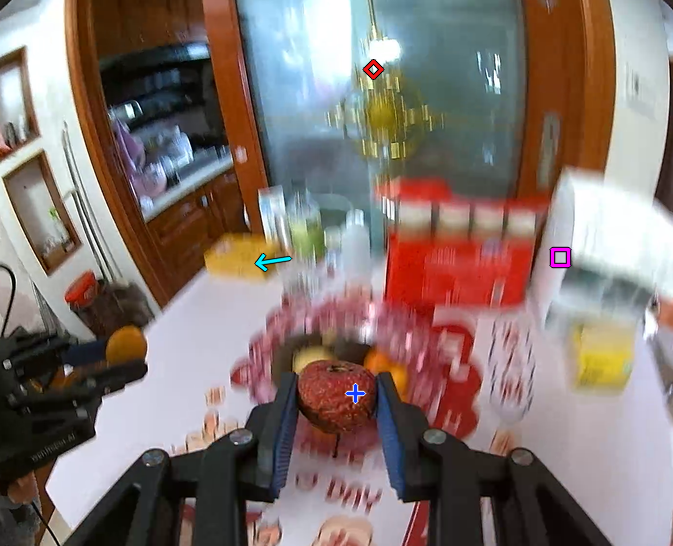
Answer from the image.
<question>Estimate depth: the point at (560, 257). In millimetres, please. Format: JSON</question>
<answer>{"value_mm": 391}</answer>
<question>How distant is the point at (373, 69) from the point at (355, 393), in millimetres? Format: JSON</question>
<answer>{"value_mm": 615}</answer>
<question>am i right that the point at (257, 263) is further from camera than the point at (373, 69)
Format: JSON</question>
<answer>{"value": true}</answer>
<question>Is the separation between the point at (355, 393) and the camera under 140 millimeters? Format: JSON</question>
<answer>{"value": true}</answer>
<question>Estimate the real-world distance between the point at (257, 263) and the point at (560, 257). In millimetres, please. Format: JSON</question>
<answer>{"value_mm": 611}</answer>
